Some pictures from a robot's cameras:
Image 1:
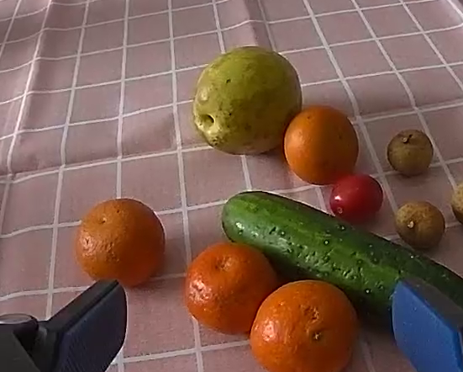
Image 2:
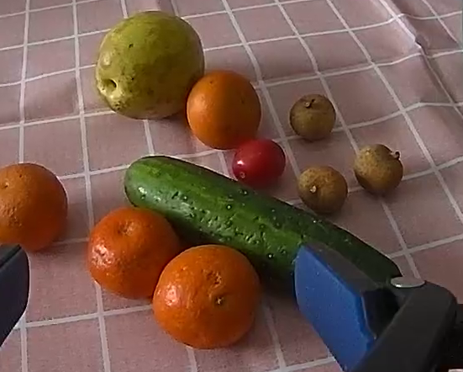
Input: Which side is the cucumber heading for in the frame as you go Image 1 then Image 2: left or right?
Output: left
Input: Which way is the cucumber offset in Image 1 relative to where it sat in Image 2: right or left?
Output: right
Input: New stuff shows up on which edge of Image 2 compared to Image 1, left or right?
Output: right
